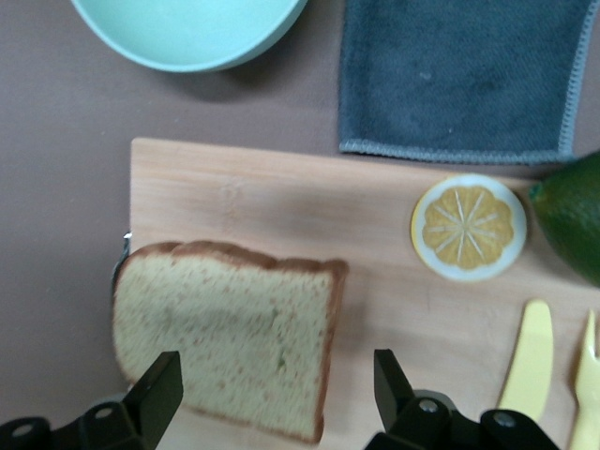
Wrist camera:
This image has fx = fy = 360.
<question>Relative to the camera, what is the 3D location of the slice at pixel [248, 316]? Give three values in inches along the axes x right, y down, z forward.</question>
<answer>-1.2, 2.1, 8.5</answer>
